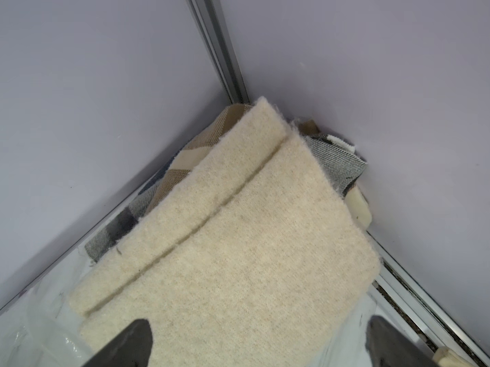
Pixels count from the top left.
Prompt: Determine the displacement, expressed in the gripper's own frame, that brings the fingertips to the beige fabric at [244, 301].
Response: 0.5 in left, 3.6 in down, 3.7 in forward.

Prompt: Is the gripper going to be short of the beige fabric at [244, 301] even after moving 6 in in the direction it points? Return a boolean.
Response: False

